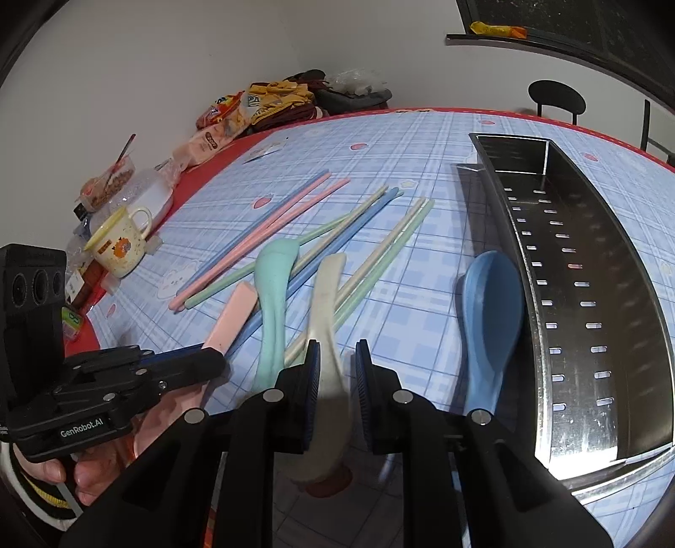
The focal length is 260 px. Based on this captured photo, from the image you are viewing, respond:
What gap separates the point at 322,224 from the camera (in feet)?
0.754

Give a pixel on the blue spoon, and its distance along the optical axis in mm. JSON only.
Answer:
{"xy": [491, 321], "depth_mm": 119}

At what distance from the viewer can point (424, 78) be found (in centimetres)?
84.2

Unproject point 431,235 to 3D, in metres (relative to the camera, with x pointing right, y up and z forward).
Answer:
(0.071, 0.033, 0.182)

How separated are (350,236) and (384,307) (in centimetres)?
7.5

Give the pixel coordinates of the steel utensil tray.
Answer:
[590, 295]

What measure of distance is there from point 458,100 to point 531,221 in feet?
3.593

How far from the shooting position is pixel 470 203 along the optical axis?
0.634 feet

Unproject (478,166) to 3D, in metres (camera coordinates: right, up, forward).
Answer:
(0.153, 0.122, 0.229)

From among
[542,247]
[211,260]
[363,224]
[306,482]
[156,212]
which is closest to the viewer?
[306,482]

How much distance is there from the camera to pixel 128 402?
7.9cm

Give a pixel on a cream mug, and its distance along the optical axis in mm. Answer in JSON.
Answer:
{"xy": [122, 245], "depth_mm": 284}

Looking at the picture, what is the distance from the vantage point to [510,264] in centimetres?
11.4

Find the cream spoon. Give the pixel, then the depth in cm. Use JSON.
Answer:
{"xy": [327, 295], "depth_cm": 16.5}

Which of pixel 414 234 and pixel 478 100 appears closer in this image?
pixel 414 234

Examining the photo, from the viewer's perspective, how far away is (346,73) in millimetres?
806

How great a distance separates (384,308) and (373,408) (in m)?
0.082

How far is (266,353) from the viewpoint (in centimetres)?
14.7

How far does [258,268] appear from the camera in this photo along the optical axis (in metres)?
0.190

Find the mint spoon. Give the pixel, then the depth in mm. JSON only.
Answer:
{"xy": [272, 287], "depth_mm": 176}

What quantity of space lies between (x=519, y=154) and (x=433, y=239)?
15.0cm

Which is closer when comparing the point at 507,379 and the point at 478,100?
the point at 507,379

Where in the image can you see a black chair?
[556,101]
